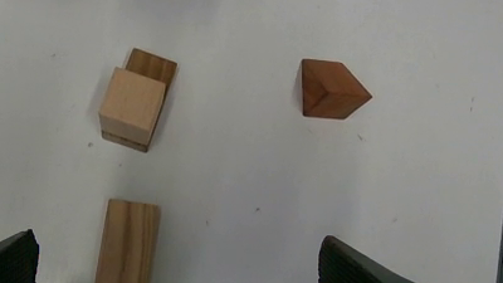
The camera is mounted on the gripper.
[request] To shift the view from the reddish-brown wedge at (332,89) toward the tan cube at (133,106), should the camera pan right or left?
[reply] Left.
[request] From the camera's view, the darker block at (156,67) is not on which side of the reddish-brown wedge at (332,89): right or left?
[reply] Right.
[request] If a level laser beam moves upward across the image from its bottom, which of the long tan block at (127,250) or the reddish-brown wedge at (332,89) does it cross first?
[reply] The long tan block.
